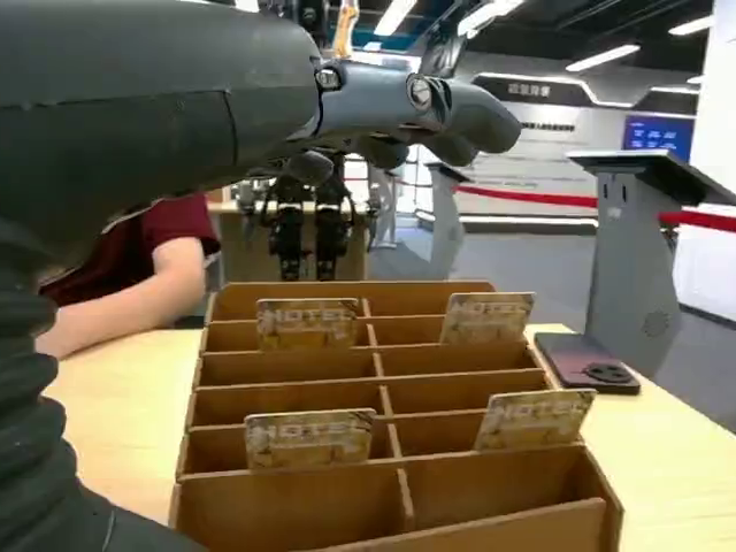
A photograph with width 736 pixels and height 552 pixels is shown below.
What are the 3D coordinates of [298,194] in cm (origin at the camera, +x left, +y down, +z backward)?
(26.4, -31.0, -191.0)

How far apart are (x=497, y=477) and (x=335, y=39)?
1794 millimetres

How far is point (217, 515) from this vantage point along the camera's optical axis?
0.706ft

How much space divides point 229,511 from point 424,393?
0.11 m

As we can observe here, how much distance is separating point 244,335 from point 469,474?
14.8 cm

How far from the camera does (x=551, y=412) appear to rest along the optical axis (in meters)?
0.22

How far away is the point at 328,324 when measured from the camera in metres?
0.28

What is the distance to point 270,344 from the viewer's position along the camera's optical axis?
0.906ft

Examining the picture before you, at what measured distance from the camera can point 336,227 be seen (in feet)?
6.21

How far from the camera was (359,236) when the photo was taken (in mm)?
2048

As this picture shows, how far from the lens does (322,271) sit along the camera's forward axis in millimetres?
1979

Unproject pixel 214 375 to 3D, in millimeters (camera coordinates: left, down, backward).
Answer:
(83, 54, -272)

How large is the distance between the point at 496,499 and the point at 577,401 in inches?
2.37

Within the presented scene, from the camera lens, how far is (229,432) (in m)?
0.23

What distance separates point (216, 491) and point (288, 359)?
0.267 ft

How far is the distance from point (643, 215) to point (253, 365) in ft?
4.19

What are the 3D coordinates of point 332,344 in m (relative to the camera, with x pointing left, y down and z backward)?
(0.020, 0.039, -0.284)

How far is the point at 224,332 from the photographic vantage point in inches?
11.46
